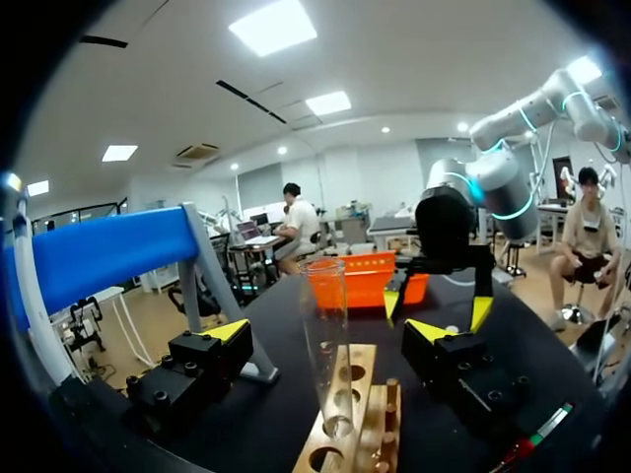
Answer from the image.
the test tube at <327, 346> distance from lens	0.3 feet.
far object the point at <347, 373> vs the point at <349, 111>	The point at <349, 111>.
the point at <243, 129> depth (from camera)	9.8 feet.
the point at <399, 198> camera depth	16.0 feet.
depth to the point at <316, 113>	9.6 feet.
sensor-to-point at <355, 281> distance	1.4 feet.
